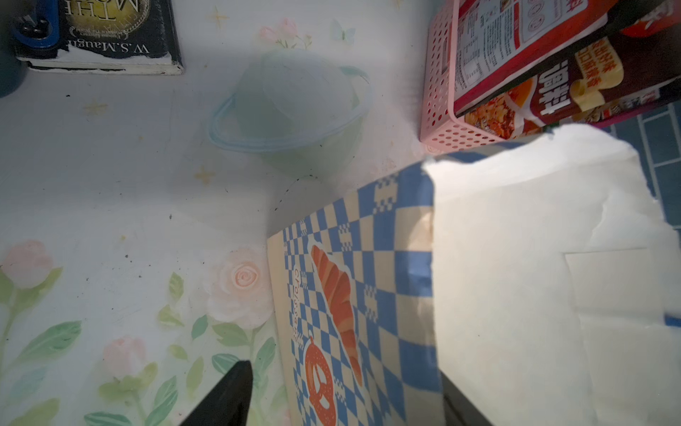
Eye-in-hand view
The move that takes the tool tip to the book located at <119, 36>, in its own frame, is 10 inches to the left, 6 inches up and 11 inches forward.
